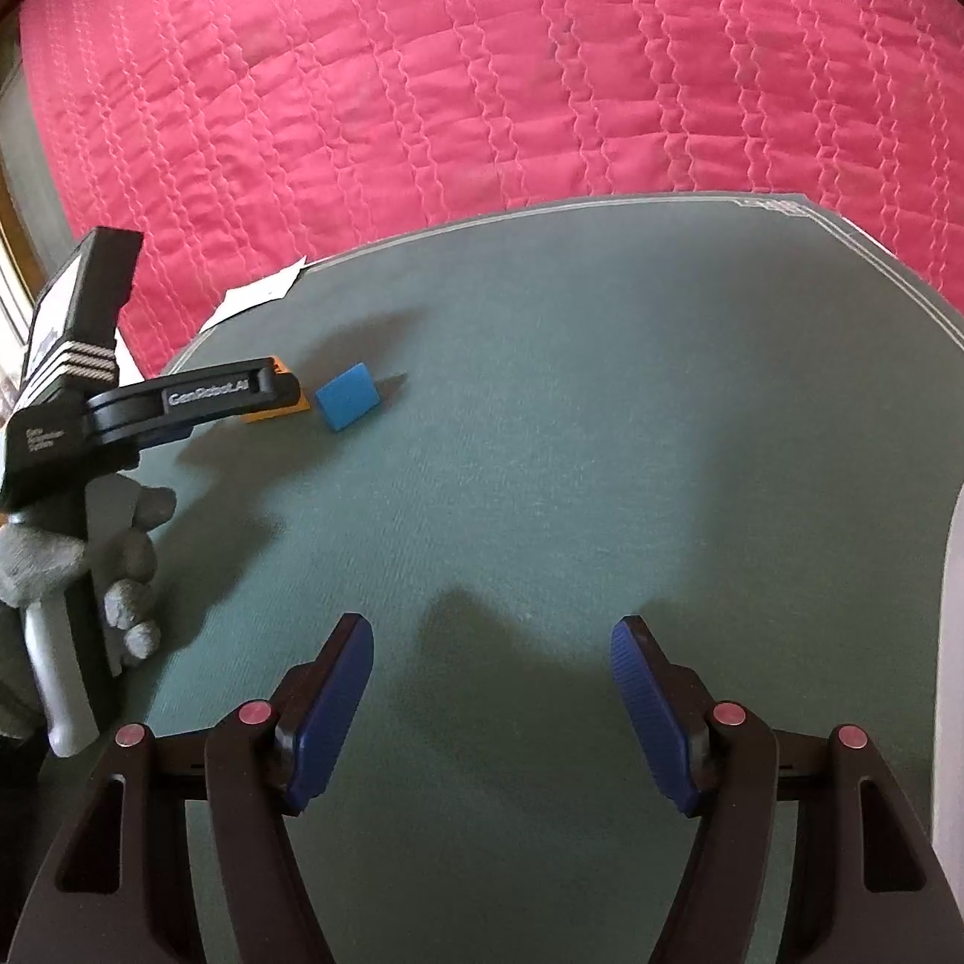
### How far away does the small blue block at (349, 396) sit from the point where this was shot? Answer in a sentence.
It's roughly 22.6 cm from the lens.

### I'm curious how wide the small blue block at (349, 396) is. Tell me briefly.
3.2 cm, roughly.

